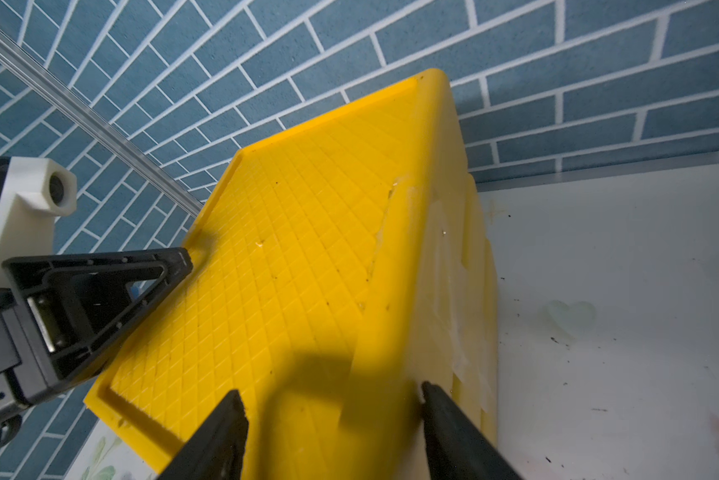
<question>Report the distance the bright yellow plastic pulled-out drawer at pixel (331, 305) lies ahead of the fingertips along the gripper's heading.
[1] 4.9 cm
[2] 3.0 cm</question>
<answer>[2] 3.0 cm</answer>
